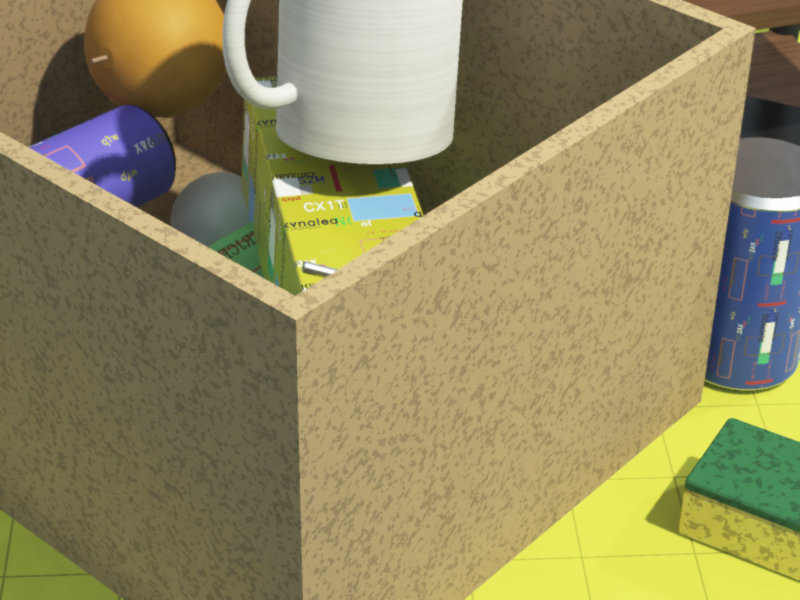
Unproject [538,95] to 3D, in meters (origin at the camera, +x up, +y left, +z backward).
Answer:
(0.104, -0.070, -0.927)

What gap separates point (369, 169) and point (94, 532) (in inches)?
8.60

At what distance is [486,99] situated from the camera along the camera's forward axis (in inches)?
37.55

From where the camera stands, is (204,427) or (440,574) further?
(440,574)

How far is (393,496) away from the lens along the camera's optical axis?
0.752m

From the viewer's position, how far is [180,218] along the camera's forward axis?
1.015m

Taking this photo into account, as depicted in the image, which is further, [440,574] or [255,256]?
[255,256]

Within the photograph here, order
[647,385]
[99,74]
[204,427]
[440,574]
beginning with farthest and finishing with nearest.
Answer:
[99,74] → [647,385] → [440,574] → [204,427]

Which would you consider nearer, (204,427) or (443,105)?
(204,427)

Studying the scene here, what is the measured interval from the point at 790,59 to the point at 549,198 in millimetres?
542

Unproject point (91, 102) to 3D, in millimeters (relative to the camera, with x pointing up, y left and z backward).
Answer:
(117, 183, -1084)

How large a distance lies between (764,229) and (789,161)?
0.045 m

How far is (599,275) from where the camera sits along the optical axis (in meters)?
0.812

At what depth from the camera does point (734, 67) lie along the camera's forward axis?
83.0 centimetres

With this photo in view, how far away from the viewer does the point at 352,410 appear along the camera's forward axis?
701mm

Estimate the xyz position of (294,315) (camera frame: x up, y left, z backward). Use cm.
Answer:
(-0.6, 3.8, -65.0)

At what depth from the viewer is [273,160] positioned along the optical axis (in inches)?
34.99

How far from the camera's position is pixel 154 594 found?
0.816 m

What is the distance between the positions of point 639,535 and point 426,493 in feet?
0.496

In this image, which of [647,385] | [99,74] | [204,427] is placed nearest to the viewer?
[204,427]

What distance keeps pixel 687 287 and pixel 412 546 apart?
0.205 meters

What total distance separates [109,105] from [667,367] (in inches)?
15.37

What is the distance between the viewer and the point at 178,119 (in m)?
1.148
